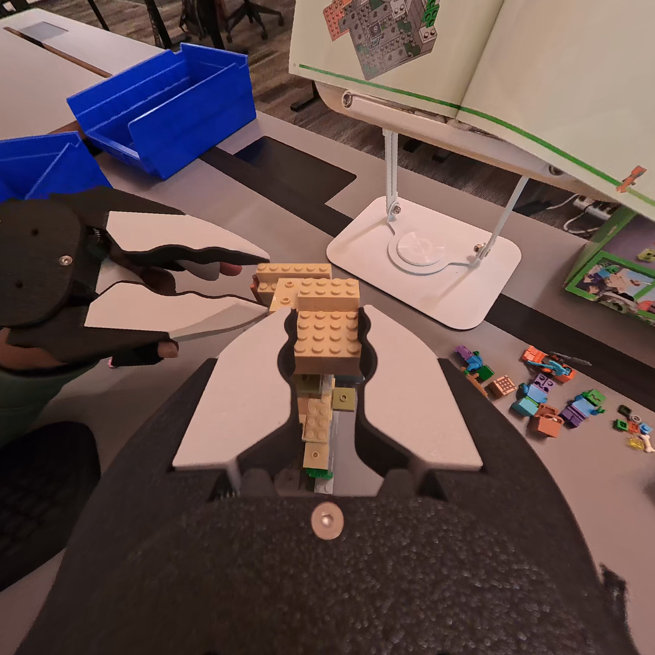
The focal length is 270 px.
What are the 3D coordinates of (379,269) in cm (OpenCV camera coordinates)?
(7.0, -7.8, 37.0)

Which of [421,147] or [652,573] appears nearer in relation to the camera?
[652,573]

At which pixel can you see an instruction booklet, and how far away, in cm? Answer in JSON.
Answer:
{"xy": [531, 71], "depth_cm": 15.9}

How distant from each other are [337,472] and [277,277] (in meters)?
0.195

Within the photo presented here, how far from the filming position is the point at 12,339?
13.5 cm

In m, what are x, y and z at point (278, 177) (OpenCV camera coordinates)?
(-0.089, -0.273, 0.501)

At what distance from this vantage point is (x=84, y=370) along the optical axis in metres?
0.222

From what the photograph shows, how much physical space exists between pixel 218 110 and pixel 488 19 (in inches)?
20.79

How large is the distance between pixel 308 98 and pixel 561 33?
2.576 m

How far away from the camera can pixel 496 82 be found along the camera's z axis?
6.74 inches

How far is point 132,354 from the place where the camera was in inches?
6.18

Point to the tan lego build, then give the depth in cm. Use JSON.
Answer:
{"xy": [320, 316], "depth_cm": 14.1}

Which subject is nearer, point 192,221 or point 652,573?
point 192,221

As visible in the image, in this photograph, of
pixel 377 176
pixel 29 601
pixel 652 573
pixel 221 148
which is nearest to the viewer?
pixel 652 573

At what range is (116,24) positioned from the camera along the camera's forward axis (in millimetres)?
3471

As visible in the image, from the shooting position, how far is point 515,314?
324 millimetres

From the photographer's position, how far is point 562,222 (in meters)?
1.318

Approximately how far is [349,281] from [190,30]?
15.467 feet

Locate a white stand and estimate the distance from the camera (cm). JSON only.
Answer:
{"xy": [425, 262], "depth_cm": 35.9}

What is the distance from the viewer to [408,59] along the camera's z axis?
216 millimetres
